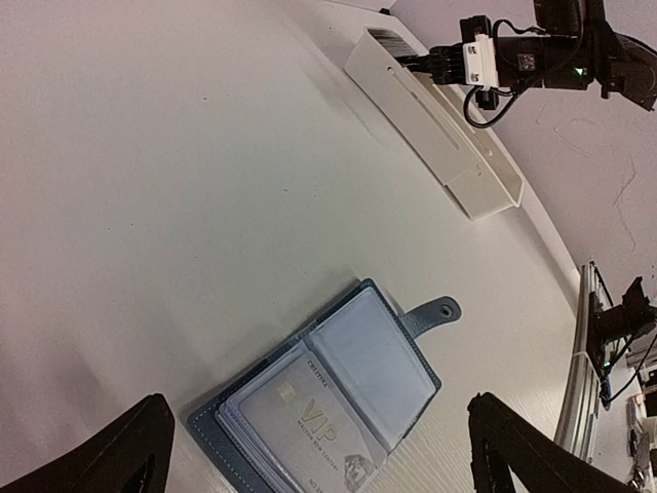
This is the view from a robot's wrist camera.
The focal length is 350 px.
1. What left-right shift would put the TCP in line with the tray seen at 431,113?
12.3 centimetres to the right.
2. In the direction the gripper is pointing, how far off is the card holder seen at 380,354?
Approximately 10.9 centimetres.
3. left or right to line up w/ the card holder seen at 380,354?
Right.
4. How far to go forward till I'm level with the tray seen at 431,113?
Approximately 31.9 centimetres.
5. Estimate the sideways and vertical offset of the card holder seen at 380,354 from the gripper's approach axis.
4.1 centimetres to the right, 7.8 centimetres down.
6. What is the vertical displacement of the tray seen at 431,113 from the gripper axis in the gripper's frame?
6.3 centimetres up.
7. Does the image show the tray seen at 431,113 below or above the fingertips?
Above.
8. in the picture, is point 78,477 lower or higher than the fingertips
Lower.
